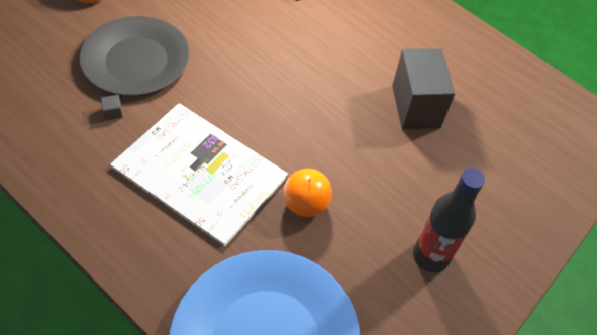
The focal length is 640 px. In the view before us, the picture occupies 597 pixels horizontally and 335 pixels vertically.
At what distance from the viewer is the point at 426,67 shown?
1071 millimetres

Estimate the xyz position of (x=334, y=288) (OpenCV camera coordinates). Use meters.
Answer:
(0.053, 0.174, 0.932)

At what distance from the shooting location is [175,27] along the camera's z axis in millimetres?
1191

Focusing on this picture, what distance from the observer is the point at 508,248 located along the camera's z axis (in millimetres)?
1006

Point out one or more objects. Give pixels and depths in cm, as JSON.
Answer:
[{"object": "bottle", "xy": [449, 223], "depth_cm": 85.5}, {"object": "box", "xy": [422, 89], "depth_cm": 104.3}, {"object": "plate", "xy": [134, 54], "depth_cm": 116.9}]

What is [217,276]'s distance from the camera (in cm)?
93.6

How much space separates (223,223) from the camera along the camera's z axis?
992 mm

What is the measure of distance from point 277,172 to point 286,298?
0.21 m

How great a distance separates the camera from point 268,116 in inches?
44.03

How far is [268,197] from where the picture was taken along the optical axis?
3.383 ft

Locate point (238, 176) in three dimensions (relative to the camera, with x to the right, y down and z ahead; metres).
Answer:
(-0.094, 0.013, 1.038)

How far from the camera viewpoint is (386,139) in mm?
1107
